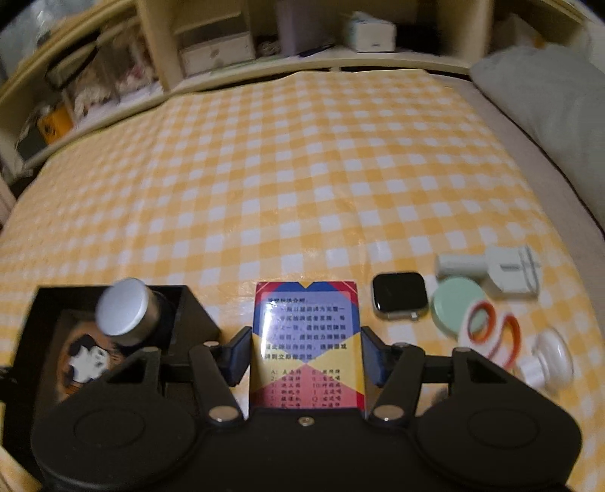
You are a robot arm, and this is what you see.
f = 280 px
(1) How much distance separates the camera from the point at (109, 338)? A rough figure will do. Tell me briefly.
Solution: I'd say 13 centimeters.
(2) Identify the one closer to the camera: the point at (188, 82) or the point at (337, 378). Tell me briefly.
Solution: I'd say the point at (337, 378).
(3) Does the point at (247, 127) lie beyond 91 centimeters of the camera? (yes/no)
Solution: No.
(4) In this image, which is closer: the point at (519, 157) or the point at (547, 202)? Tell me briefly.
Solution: Closer: the point at (547, 202)
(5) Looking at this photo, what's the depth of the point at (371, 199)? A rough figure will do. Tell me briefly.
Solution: I'd say 28 centimeters.
